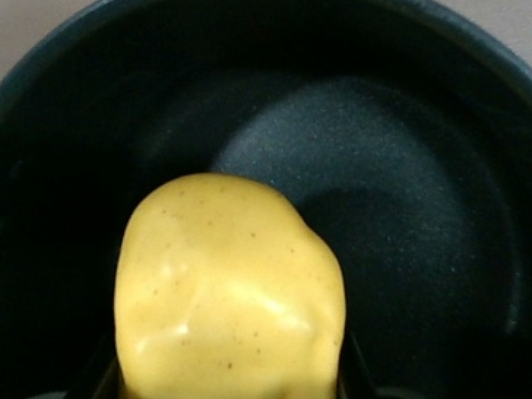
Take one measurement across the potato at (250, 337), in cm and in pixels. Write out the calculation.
Real size: about 5.1 cm
Endpoints: (116, 340), (344, 335)
Size in the image = sqrt((344 - 116)^2 + (340 - 335)^2) = 228 px
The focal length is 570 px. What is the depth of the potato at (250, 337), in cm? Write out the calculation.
Distance = focal length * real size / size in the image = 570 * 5.1 / 228 = 12.8 cm
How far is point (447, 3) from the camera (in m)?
0.192
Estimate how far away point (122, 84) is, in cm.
16.6
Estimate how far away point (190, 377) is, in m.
0.120
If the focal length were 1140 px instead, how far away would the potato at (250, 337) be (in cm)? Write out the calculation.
Distance = focal length * real size / size in the image = 1140 * 5.1 / 228 = 25.5 cm
